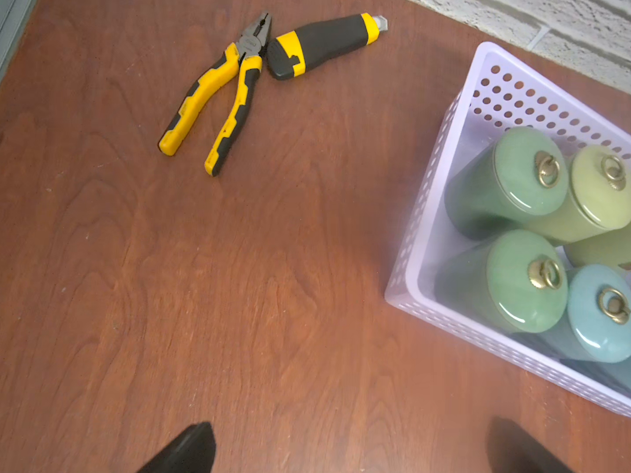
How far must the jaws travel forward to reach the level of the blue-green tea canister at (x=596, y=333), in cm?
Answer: 12.8 cm.
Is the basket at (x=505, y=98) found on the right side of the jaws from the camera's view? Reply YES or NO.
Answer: YES.
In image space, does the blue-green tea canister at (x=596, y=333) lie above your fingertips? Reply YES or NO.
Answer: YES.
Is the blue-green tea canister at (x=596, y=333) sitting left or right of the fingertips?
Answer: Right.
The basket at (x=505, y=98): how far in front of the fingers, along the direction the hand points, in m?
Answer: 0.305 m.
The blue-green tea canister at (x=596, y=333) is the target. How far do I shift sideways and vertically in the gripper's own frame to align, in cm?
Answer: Right by 19.8 cm / down by 7.1 cm.
